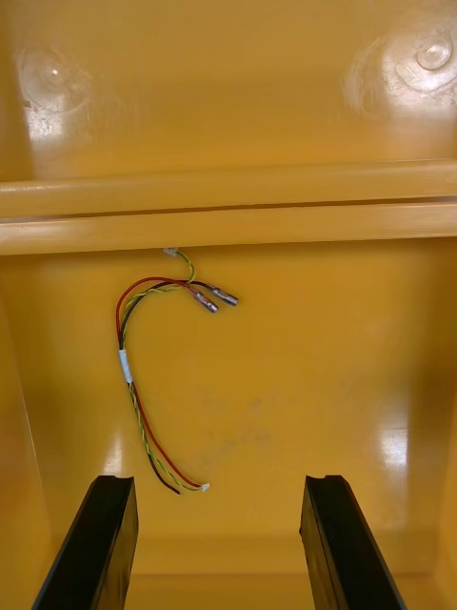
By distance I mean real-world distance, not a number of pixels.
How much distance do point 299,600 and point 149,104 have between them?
0.36m

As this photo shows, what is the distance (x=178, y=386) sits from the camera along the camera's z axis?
25.6 cm

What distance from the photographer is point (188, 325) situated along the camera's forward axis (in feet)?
0.80

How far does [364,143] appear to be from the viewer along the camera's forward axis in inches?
8.44

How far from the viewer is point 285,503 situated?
0.28 metres

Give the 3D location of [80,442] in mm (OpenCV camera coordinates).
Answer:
(-101, 100, 270)

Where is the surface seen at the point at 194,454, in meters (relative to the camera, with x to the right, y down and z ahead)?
(-0.018, 0.108, 0.270)

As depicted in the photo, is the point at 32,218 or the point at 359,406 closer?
the point at 32,218

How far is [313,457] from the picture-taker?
0.27 m

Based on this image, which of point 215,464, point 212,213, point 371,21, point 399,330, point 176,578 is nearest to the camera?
point 212,213

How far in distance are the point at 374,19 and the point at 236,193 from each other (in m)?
0.13

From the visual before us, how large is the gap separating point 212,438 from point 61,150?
211 millimetres

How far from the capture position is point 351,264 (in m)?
0.23

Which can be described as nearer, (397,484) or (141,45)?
(141,45)

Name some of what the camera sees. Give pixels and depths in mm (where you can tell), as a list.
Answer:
- spare cable [125, 367]
- yellow bin [287, 381]: 254 mm

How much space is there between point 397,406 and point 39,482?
0.875 feet

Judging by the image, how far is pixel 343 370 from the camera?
0.825 ft

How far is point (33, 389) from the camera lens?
259 mm
